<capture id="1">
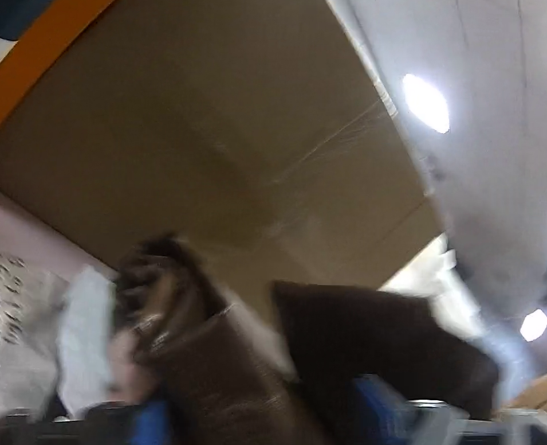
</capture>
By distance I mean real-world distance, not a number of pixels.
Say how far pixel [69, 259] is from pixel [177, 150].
12.3 cm
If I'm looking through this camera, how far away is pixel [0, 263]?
23.4 cm
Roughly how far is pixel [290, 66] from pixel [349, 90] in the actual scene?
6.4 cm
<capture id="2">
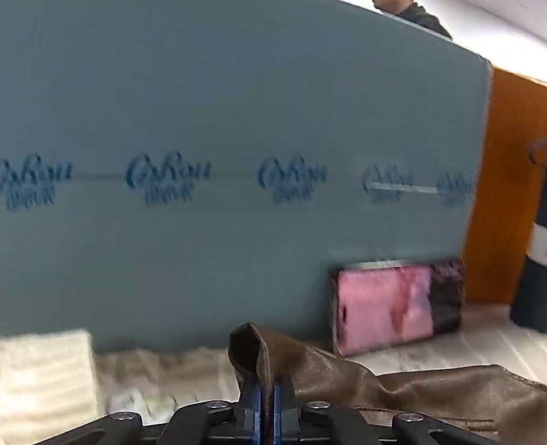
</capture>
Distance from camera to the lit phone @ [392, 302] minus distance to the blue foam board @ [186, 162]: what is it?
9.0 cm
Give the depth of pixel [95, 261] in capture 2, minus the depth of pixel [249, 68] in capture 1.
-7.1 cm
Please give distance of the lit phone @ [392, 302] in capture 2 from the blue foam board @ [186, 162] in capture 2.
20.9 cm
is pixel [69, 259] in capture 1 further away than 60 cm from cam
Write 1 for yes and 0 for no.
0
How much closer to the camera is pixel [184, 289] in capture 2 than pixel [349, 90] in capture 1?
8.5 cm
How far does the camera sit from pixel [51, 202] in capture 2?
23.2 cm
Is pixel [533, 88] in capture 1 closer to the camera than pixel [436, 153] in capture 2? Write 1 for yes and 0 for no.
0
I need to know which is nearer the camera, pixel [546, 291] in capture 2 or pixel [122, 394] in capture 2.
pixel [122, 394] in capture 2
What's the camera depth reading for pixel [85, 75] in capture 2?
22.5 cm
